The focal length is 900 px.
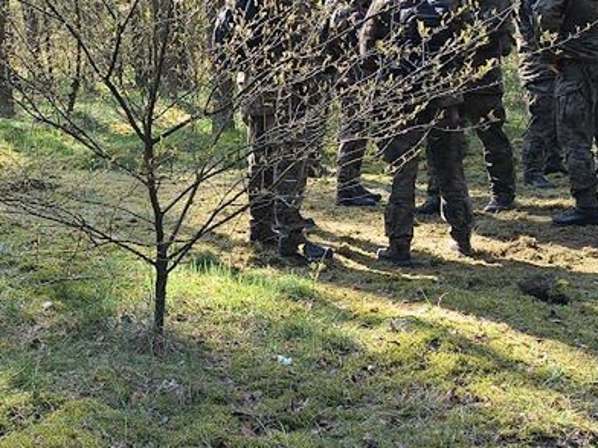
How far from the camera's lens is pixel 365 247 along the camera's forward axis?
7.26 m

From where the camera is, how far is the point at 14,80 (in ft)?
15.0

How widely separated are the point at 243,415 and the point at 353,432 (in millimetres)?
485

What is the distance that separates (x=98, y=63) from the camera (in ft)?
14.8

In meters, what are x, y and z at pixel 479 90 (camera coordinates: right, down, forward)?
(1.45, -1.11, 7.61)

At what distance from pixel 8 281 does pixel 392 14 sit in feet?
10.8

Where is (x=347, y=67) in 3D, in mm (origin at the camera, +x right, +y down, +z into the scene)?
(243, -833, 4805)

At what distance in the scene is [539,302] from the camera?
5.98m

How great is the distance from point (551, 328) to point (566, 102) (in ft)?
9.65

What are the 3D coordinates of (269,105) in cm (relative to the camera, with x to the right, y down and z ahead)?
(-20, -75, 569)

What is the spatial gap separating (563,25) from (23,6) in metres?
4.94

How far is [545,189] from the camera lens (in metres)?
9.39

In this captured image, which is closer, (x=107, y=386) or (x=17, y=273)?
(x=107, y=386)

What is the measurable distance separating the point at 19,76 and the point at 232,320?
72.2 inches

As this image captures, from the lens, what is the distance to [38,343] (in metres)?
4.67

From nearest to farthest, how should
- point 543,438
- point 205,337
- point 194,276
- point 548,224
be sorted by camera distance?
point 543,438 → point 205,337 → point 194,276 → point 548,224

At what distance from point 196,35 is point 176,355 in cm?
169

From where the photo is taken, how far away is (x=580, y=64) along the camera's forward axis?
777 centimetres

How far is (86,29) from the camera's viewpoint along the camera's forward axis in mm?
4576

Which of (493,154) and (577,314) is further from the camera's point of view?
(493,154)

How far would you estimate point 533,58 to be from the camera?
921 centimetres

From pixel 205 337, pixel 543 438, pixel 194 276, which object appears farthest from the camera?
pixel 194 276

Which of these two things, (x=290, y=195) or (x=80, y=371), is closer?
(x=80, y=371)
